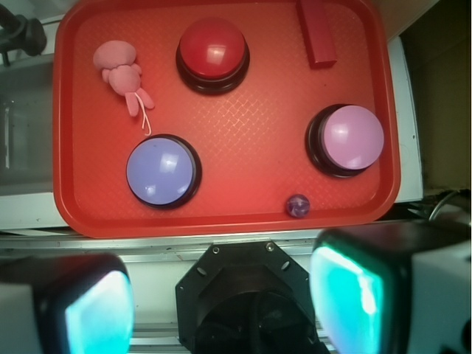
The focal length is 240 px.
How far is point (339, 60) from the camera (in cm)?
30.2
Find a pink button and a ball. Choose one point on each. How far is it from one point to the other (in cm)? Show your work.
Pink button: at (352, 137), depth ≈ 26.1 cm
Ball: at (296, 206), depth ≈ 27.1 cm
Gap across the image ≈ 9.6 cm
Depth gap = 27.1 − 26.1 = 1.0 cm
Straight-line distance = √(gap across the image² + depth gap²) = √(9.6² + 1.0²) = 9.7 cm
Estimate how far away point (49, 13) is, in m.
0.295
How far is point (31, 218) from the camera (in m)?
0.289
